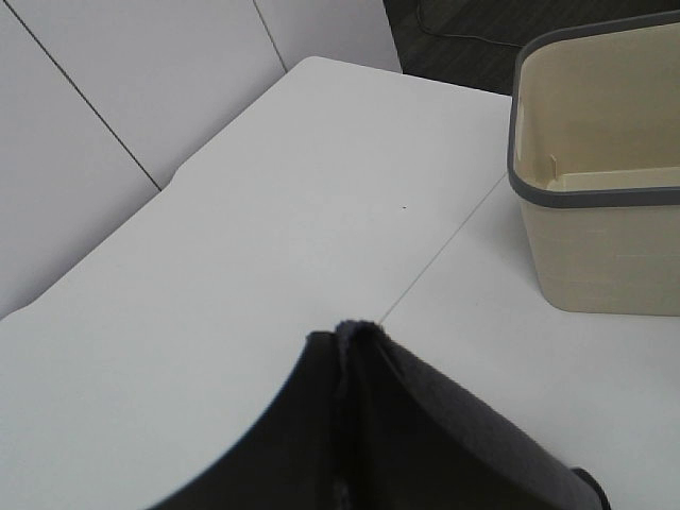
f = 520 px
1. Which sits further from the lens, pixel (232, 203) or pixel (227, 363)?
Pixel (232, 203).
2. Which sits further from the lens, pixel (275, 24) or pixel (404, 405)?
Pixel (275, 24).
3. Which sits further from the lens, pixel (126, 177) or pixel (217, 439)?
Pixel (126, 177).
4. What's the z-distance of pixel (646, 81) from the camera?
Approx. 23.1 inches.
